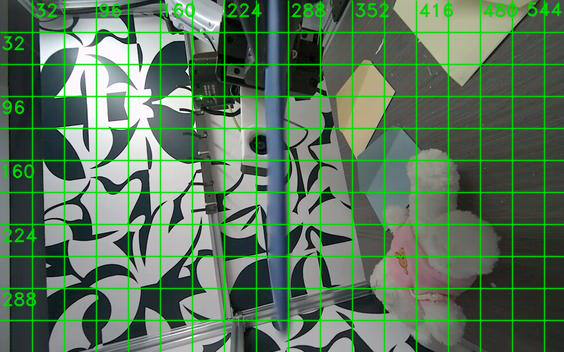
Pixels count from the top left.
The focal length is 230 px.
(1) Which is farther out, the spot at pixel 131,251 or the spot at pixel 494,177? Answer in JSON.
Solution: {"answer": "spot at pixel 131,251"}
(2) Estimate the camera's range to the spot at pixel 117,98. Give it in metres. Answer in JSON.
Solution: {"answer_m": 0.721}
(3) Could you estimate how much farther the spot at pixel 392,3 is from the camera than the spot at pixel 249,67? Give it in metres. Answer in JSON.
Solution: {"answer_m": 0.259}
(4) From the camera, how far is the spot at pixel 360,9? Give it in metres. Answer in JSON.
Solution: {"answer_m": 0.549}
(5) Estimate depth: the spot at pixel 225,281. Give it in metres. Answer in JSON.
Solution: {"answer_m": 0.681}
